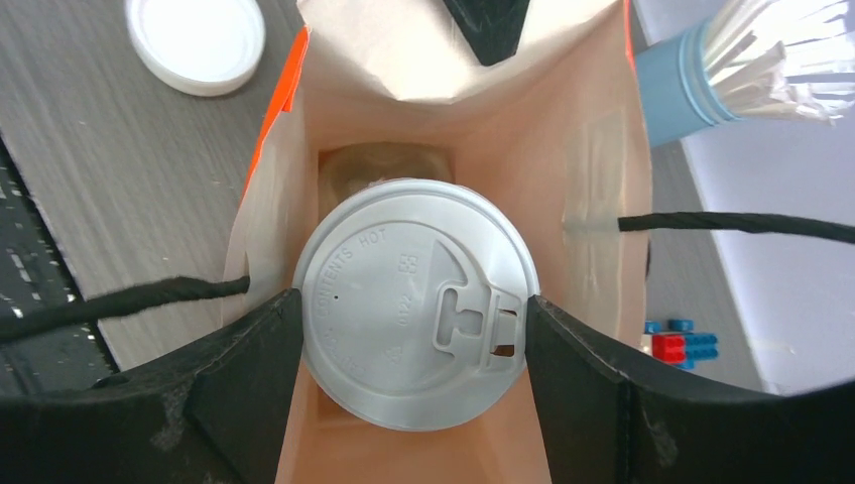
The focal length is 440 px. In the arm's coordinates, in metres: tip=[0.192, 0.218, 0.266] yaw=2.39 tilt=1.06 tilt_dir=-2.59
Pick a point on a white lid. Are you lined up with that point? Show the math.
White lid: pixel (416, 276)
Spot straight below the gripper: (413, 300)
Gap right in the image ≈ -0.001 m
Gap up in the image ≈ 0.007 m
Image right, in the arm's axes = (cos(yaw), sin(yaw)) = (cos(2.39), sin(2.39)) = (-0.731, 0.683)
Image up, in the arm's axes = (-sin(yaw), cos(yaw)) = (-0.683, -0.731)
Move = gap right × image right + gap up × image up = -0.001 × (-0.731, 0.683) + 0.007 × (-0.683, -0.731) = (-0.004, -0.006) m
New position = tip + move = (0.192, 0.218) + (-0.004, -0.006) = (0.188, 0.212) m
Length of the move = √((-0.004)² + (-0.006)²) = 0.007 m
Lined up (within 0.02 m)? 0.007 < 0.02, so yes
